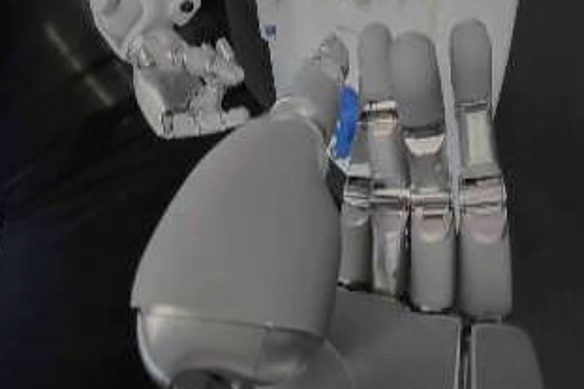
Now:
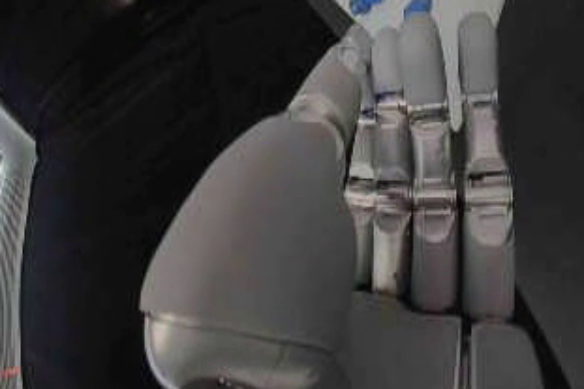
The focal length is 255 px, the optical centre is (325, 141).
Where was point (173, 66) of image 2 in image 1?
[145, 180]
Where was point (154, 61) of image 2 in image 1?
[127, 170]
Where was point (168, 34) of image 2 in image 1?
[142, 146]
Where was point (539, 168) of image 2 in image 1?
[521, 299]
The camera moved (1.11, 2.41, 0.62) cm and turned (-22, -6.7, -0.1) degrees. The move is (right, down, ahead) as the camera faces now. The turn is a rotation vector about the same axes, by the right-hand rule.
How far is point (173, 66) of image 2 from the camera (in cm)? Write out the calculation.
Match in image 1: (145, 180)
Lens distortion: too large to triangulate
Depth ≈ 108.6 cm
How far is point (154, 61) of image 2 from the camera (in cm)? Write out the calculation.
Match in image 1: (127, 170)
Lens distortion: too large to triangulate
Depth ≈ 111.1 cm
